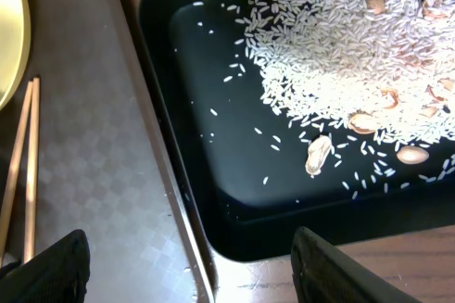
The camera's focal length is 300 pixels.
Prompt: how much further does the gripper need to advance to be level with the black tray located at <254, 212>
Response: 11.4 centimetres

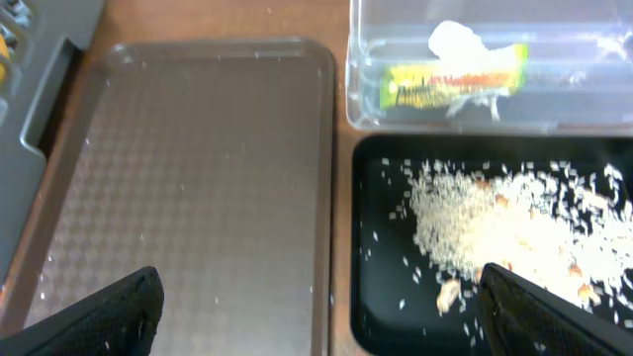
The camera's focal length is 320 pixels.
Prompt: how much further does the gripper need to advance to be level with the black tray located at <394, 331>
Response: 12.1 centimetres

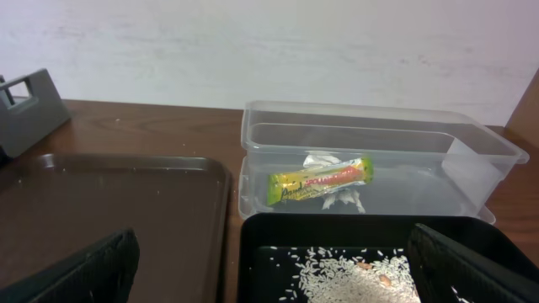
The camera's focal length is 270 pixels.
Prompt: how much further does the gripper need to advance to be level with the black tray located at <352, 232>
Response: 15.9 centimetres

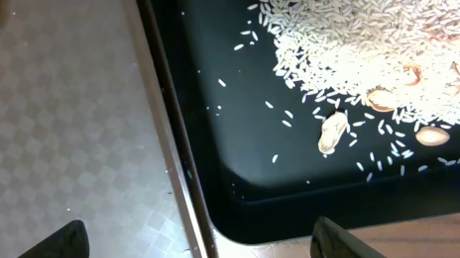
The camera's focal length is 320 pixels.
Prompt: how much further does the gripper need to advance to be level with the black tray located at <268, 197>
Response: 11.4 centimetres

